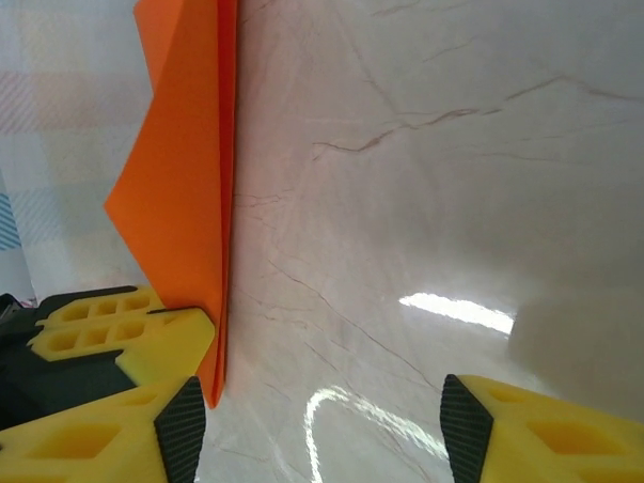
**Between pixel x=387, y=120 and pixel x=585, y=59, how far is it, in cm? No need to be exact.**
Approx. 4 cm

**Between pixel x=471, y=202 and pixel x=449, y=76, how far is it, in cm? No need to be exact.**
Approx. 3 cm

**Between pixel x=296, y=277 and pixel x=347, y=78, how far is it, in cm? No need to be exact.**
Approx. 7 cm

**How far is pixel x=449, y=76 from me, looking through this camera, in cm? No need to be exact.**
Approx. 9 cm

